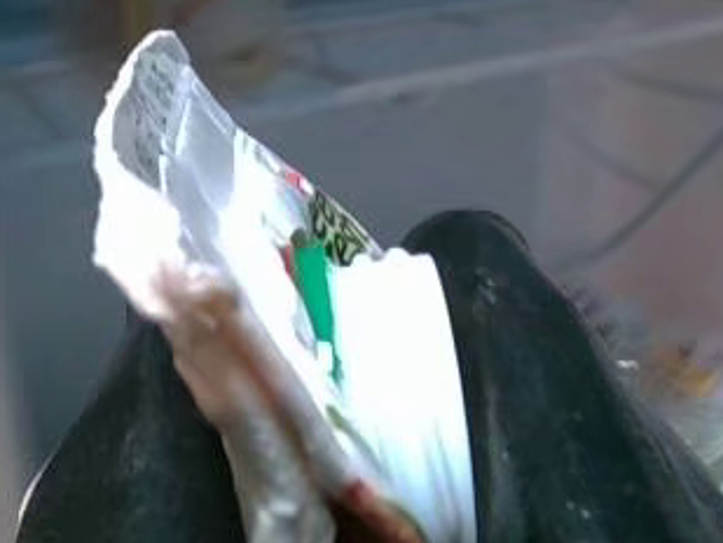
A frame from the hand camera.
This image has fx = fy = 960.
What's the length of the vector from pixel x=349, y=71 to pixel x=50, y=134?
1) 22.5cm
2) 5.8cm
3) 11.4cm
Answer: 3)
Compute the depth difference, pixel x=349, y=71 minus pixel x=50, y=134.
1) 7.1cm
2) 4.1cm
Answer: 1)
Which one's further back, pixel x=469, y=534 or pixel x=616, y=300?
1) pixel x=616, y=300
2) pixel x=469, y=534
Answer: 1)
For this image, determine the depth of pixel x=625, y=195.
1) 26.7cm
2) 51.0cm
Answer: 2)
